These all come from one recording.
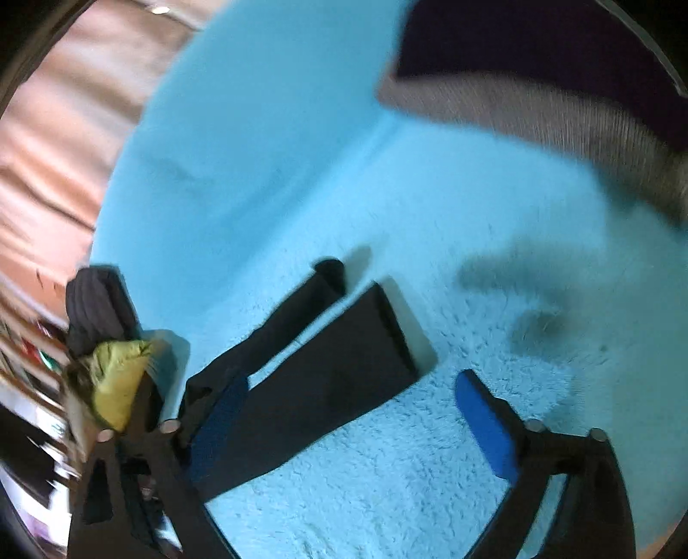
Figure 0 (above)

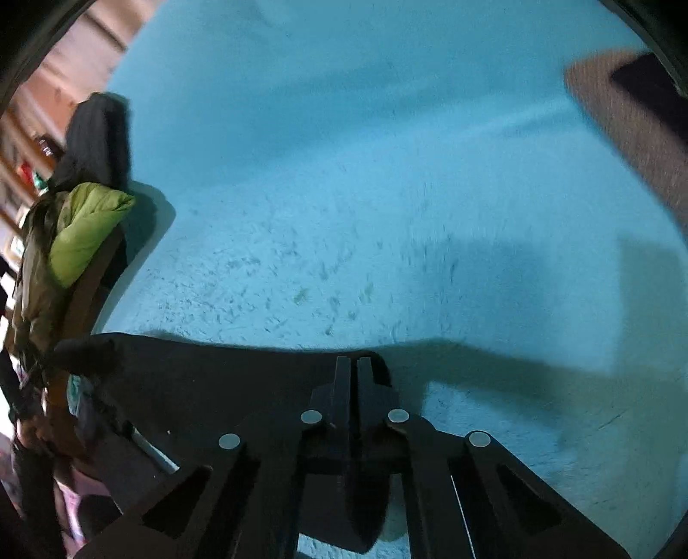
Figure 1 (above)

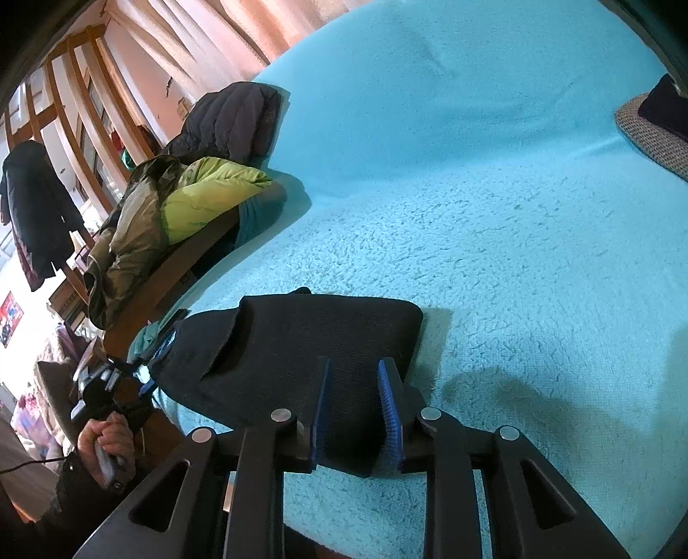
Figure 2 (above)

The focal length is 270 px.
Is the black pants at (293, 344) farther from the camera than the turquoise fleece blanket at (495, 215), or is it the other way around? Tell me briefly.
The turquoise fleece blanket, by depth.
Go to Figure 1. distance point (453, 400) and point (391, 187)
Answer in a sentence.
It's about 19.8 cm.
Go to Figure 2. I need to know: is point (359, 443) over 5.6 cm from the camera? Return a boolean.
true
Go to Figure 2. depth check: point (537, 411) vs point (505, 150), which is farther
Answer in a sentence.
Point (505, 150) is more distant.
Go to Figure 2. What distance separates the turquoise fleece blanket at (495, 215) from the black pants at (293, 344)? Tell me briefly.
26.6 cm
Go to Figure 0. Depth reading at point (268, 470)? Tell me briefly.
Looks like 21.3 cm.
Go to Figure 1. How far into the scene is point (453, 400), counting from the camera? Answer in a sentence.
The camera is 12.1 cm from point (453, 400).
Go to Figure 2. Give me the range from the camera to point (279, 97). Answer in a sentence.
I'd say 56.5 cm.
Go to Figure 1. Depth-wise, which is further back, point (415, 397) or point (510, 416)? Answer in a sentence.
Point (415, 397) sits farther back.
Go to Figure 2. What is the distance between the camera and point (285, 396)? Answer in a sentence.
It's roughly 18.0 cm from the lens.
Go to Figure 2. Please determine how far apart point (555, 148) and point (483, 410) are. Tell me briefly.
Straight line: 54.3 cm.
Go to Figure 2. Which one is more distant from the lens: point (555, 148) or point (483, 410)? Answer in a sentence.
Point (555, 148) is more distant.
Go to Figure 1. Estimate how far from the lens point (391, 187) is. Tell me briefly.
Around 23.9 cm.
